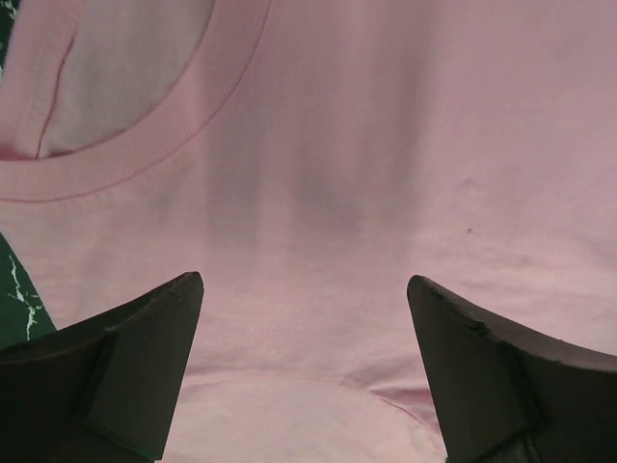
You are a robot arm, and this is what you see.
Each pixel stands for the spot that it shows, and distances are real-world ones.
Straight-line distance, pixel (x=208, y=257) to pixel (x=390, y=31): 5in.
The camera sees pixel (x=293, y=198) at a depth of 7in.
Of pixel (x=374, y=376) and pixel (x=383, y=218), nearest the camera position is pixel (x=383, y=218).
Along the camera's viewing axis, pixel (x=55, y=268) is 7in out.
